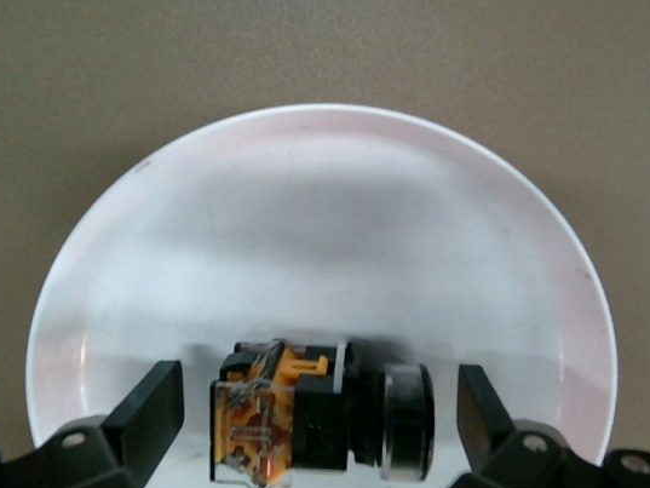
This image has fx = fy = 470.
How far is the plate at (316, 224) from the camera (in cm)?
14.2
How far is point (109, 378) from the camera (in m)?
0.16
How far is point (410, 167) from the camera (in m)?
0.15
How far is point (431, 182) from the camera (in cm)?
15.2
